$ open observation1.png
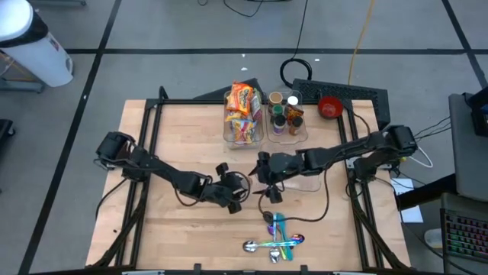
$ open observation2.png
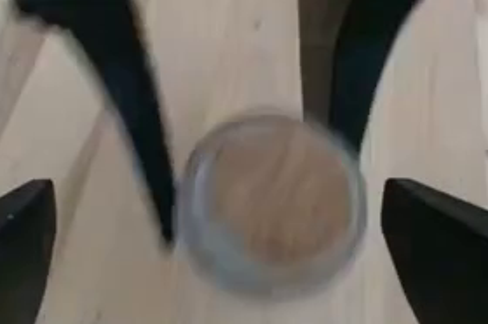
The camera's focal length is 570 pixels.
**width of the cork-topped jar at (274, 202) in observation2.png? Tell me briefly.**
I'd put it at 39 mm.

